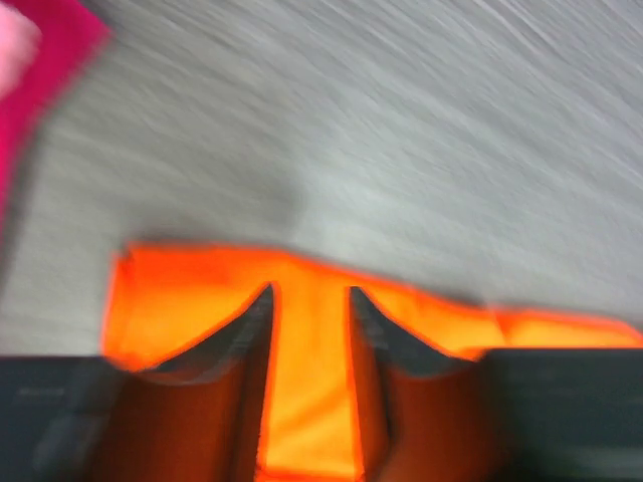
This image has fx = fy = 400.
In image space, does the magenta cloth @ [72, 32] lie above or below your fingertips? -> Above
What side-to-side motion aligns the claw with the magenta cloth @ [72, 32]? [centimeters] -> Left 7.3 cm
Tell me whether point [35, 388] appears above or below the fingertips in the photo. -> Below
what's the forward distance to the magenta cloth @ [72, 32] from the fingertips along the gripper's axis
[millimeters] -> 46 mm
